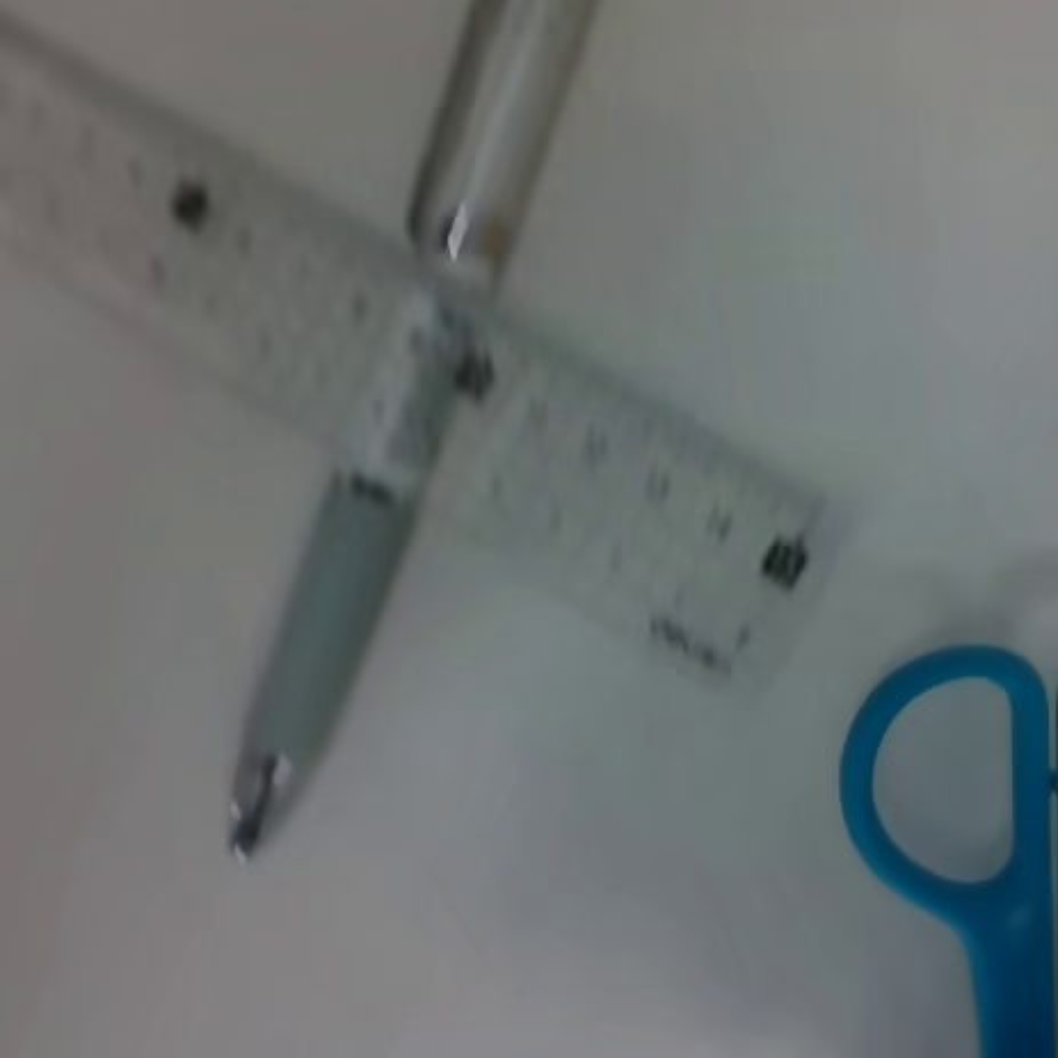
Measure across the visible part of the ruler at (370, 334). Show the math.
Actual size: about 2.9 cm
Edges: (310, 435), (415, 261)
Size in the image = sqrt((415 - 310)^2 + (435 - 261)^2) = 203 px
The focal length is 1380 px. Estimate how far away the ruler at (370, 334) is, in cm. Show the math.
Depth = focal length * actual size / size in the image = 1380 * 2.9 / 203 = 19.7 cm
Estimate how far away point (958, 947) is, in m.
0.19
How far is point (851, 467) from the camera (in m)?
0.19
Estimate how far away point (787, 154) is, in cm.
19.4
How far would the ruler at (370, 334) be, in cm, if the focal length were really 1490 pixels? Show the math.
Depth = focal length * actual size / size in the image = 1490 * 2.9 / 203 = 21.3 cm
